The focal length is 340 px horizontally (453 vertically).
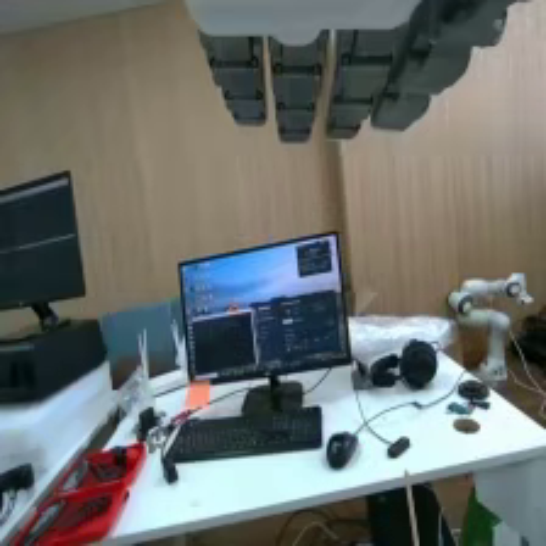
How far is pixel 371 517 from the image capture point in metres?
1.031

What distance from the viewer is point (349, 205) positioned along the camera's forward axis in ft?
8.419

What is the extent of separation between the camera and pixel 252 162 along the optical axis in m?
2.784

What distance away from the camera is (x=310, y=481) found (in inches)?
29.83

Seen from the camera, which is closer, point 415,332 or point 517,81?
point 415,332

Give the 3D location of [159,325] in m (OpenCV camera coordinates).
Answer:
(-0.828, 0.284, 2.361)

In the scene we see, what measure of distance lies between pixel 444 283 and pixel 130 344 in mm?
2400

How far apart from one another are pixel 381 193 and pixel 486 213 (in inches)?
37.20

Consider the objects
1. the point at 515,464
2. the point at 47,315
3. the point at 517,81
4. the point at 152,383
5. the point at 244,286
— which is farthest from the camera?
the point at 517,81

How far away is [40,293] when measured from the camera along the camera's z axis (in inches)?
45.20

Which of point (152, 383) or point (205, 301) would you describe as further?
point (152, 383)

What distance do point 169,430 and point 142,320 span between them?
4.863ft

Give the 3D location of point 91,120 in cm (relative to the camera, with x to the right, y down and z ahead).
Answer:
(-152.0, -93.7, 271.9)

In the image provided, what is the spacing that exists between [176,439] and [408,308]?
211.3 centimetres

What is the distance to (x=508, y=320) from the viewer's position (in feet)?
7.900

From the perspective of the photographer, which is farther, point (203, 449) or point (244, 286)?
point (244, 286)

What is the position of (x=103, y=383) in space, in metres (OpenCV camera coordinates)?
(-0.664, 0.323, 1.273)

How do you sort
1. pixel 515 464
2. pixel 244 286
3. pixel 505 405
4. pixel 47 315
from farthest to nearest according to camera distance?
pixel 47 315
pixel 244 286
pixel 505 405
pixel 515 464

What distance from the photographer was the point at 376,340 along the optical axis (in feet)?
3.695

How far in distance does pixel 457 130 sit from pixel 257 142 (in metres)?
1.617

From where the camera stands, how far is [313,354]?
1056mm

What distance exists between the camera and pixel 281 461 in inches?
32.90

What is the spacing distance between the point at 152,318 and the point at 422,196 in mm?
2136
